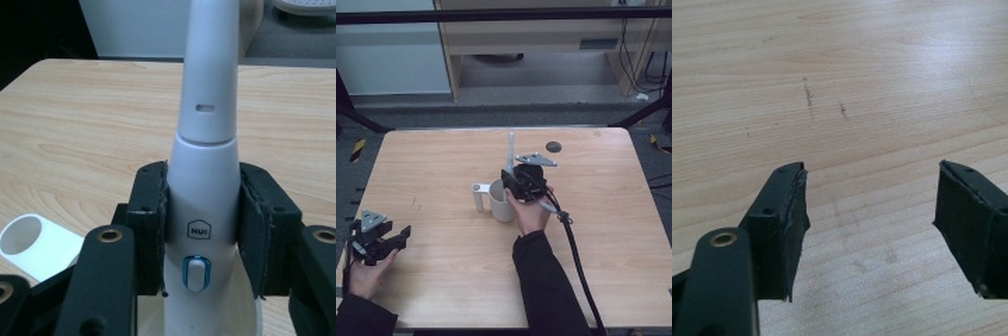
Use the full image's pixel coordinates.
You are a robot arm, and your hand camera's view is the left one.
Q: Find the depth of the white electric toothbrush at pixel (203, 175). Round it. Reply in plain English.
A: 0.08m or so.
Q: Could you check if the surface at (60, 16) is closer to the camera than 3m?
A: yes
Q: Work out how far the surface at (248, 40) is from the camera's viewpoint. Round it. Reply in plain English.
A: Estimated at 1.47m.
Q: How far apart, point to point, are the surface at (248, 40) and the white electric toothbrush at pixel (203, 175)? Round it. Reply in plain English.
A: That's roughly 1.57m.
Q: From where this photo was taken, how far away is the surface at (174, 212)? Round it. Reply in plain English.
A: 0.09m, roughly.
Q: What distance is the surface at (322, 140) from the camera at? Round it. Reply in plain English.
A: I'd say 0.26m.
